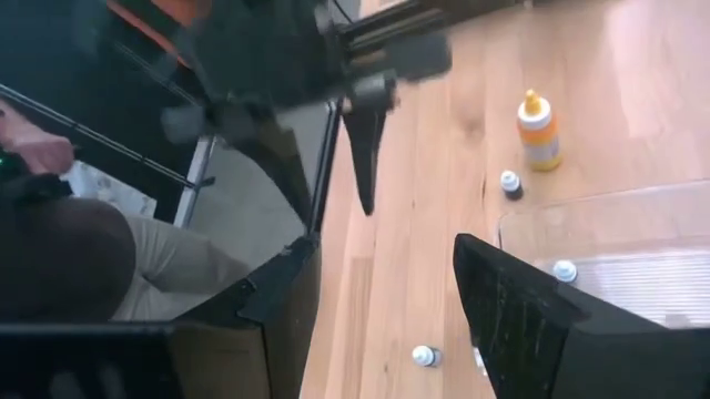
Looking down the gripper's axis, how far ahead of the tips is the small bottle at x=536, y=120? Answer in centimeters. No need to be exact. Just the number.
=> 23
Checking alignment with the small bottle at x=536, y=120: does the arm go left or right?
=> right
